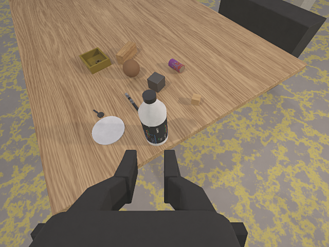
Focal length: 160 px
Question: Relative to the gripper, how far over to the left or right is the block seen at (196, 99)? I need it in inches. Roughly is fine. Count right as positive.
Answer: +5

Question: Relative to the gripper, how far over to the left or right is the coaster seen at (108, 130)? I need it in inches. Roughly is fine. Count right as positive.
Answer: -6

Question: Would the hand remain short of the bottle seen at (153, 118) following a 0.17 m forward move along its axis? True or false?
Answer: True

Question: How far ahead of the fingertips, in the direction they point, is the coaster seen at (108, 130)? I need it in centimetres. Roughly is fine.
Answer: 36

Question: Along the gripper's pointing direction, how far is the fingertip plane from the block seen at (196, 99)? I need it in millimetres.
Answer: 415

